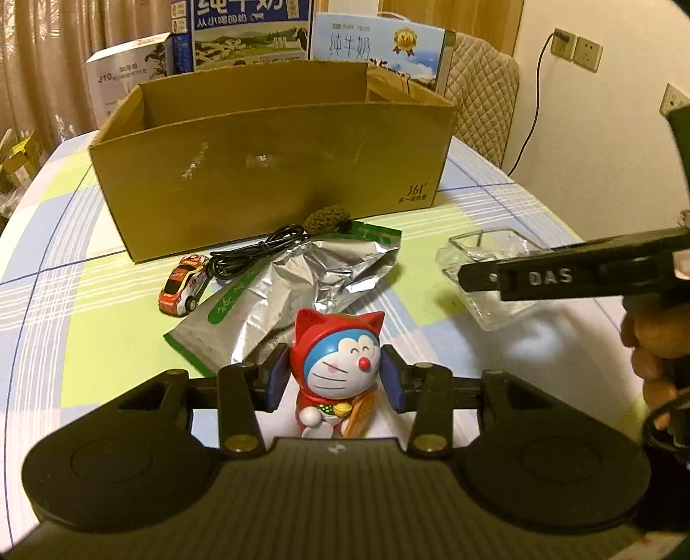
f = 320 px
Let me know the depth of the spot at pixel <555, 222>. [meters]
Roughly 0.378 m
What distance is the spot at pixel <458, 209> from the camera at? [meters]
Roughly 0.372 m
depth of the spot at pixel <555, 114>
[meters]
Roughly 0.702 m
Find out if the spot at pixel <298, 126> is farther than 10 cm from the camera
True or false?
True
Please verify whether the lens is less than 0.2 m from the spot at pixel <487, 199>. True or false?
False
